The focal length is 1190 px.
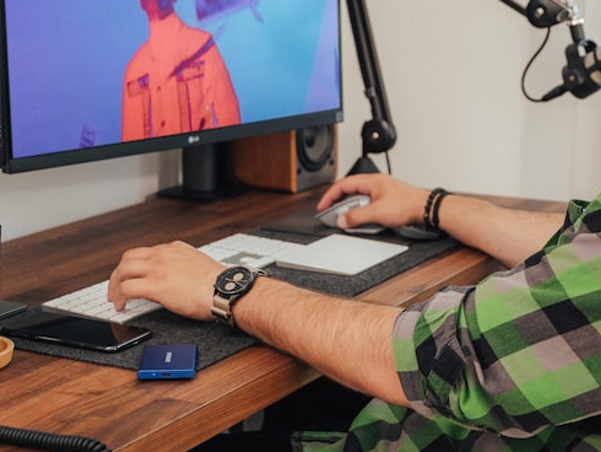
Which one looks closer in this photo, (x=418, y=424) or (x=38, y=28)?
(x=418, y=424)

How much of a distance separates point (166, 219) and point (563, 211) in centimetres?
63

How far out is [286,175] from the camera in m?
2.08

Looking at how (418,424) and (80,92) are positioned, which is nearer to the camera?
(418,424)

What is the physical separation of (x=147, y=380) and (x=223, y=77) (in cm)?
79

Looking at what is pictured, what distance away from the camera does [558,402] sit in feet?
3.44

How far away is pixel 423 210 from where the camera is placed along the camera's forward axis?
1.74m

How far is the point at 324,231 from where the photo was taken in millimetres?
1778

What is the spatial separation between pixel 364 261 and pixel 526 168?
36.7 inches

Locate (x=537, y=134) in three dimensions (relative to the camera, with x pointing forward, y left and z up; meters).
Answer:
(2.41, -0.49, 0.19)

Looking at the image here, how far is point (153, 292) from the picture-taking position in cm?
135

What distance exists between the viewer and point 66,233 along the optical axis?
1.86 metres

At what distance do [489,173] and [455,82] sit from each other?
204 millimetres

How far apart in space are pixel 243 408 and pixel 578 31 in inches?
36.3

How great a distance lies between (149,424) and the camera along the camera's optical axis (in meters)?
1.09

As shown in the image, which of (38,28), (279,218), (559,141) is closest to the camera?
(38,28)

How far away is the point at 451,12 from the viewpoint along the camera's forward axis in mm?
2437

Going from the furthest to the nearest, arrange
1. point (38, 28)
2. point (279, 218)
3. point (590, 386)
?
point (279, 218) → point (38, 28) → point (590, 386)

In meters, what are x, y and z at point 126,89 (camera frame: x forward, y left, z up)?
(1.75, 0.26, 0.20)

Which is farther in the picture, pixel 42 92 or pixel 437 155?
pixel 437 155

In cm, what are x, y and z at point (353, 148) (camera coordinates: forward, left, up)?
(263, -12, 17)

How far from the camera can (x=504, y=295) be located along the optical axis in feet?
3.56

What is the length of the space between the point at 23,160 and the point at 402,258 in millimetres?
534
